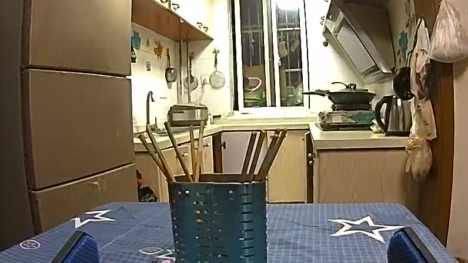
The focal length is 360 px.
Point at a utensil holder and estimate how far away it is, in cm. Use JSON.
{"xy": [218, 215], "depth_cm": 50.6}
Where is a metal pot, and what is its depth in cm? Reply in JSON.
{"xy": [348, 98], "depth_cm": 224.2}
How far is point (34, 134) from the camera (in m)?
0.897
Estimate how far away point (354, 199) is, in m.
1.664
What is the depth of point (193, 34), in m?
3.343
